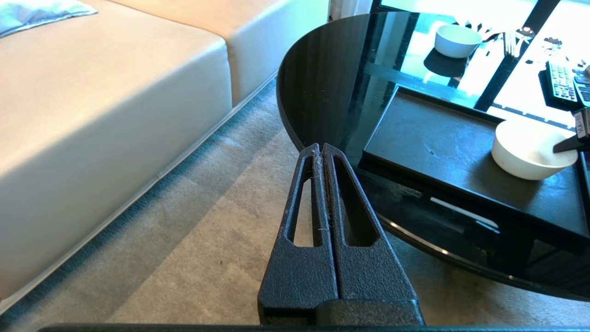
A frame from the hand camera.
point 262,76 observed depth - 47.0in
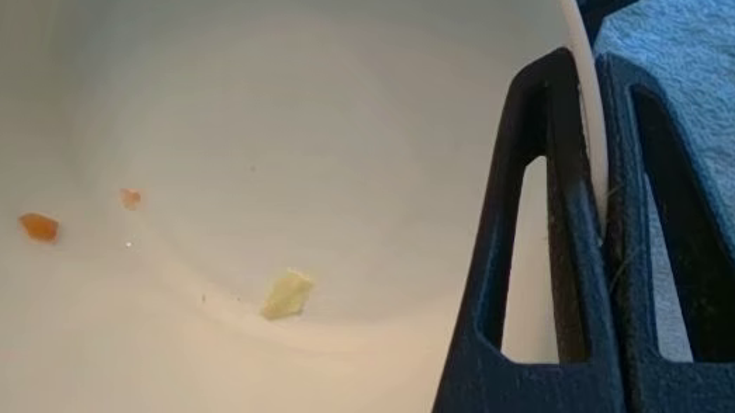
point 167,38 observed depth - 6.8in
